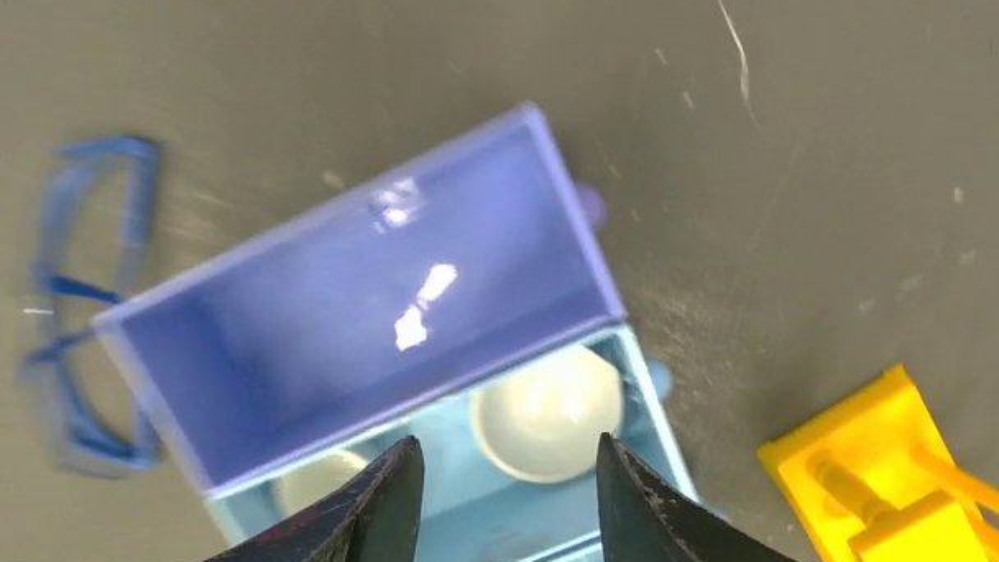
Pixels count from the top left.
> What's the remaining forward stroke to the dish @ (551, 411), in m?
About 0.086 m.
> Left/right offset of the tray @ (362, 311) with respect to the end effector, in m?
Left 0.070 m.
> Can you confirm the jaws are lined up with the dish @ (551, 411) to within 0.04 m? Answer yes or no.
No.
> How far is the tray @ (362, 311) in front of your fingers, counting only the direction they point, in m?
About 0.126 m.
